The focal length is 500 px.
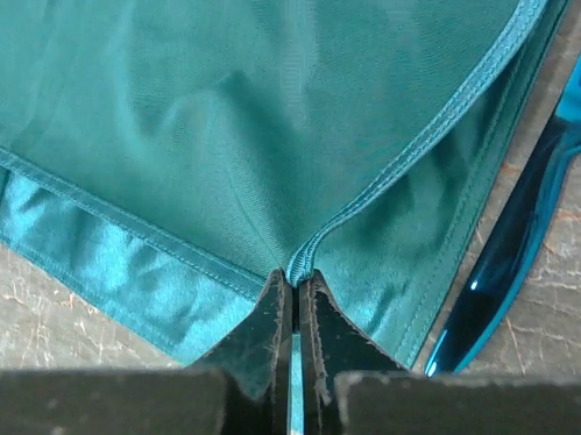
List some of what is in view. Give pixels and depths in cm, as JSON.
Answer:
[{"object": "blue knife", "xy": [569, 138], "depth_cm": 17.3}, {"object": "napkin", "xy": [162, 81], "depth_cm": 25.0}]

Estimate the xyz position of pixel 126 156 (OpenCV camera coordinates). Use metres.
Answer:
(-0.081, -0.030, 0.253)

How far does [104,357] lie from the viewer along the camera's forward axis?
0.840 feet

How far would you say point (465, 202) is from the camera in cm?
18.6

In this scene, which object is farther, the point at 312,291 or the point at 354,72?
the point at 354,72

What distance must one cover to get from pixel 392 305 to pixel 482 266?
37 mm

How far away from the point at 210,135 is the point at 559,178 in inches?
5.72

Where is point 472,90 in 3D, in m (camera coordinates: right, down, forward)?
(0.069, -0.048, 0.188)

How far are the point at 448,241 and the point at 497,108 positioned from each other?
5.2 cm

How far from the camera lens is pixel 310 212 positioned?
20.9cm

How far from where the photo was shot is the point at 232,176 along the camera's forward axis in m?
0.224

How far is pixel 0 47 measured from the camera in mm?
305

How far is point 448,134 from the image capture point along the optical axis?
0.626 ft

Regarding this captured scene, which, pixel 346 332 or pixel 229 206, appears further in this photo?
pixel 229 206

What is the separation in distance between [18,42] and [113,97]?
3.46 inches

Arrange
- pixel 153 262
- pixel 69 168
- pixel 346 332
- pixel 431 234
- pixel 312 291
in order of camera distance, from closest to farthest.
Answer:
pixel 346 332 < pixel 312 291 < pixel 431 234 < pixel 153 262 < pixel 69 168

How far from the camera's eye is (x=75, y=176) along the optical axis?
10.49 inches

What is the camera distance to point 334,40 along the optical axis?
0.212m
